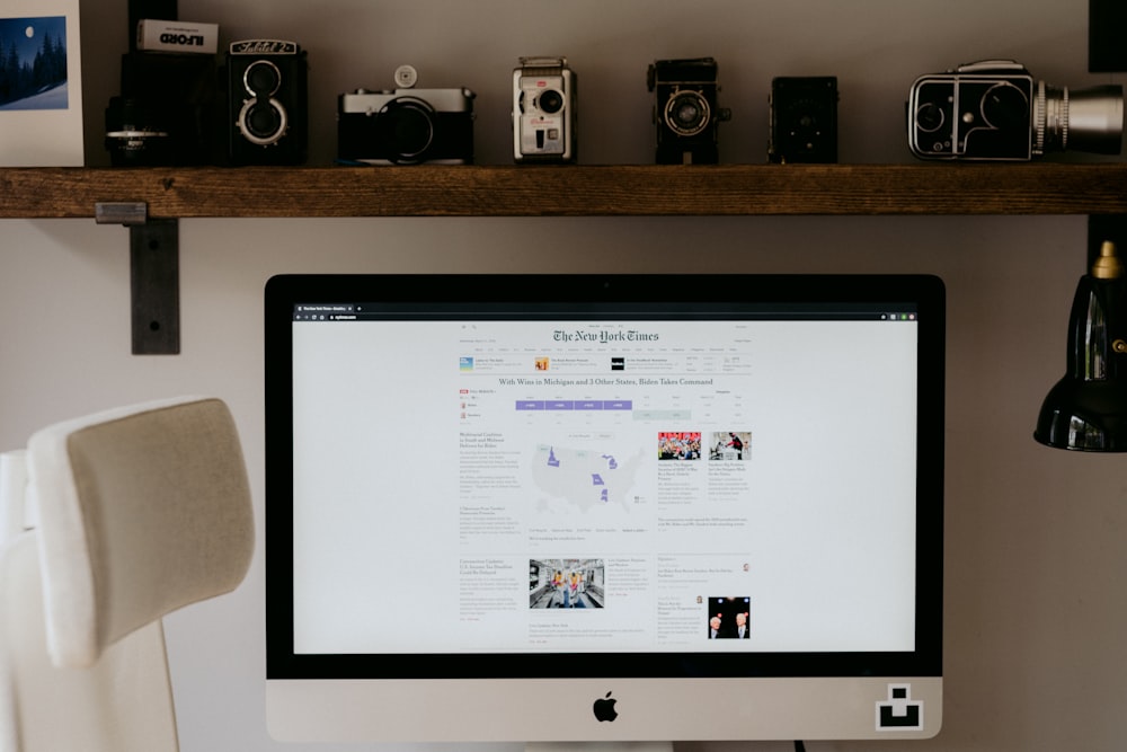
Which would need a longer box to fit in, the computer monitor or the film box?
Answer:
The computer monitor
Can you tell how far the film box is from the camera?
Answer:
~1.66 m
